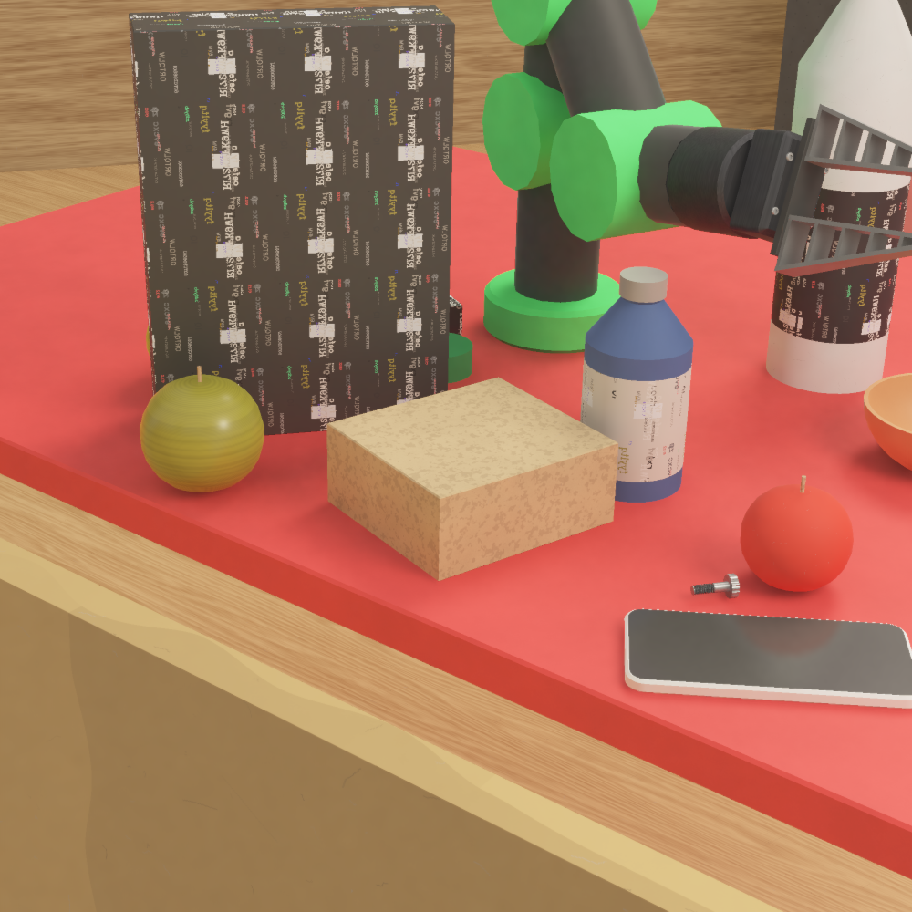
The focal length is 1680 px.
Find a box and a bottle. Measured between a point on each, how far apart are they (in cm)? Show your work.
Box: at (471, 475), depth ≈ 99.3 cm
Bottle: at (640, 386), depth ≈ 105.2 cm
Gap across the image ≈ 12.0 cm
Depth gap = 105.2 - 99.3 = 5.9 cm
Total distance = √(gap across the image² + depth gap²) = √(12.0² + 5.9²) = 13.4 cm
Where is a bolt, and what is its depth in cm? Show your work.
Location: (724, 586)
Edges: (691, 585), (739, 585)
Apparent size = 739 - 691 = 48 px
True size ≈ 2.7 cm
Distance = focal length · true size / apparent size = 1680 · 2.7 / 48 = 94.5 cm
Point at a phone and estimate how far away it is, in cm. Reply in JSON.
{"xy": [768, 658], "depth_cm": 90.8}
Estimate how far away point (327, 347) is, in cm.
114.9
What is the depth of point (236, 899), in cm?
59.8
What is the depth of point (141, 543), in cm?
235.2
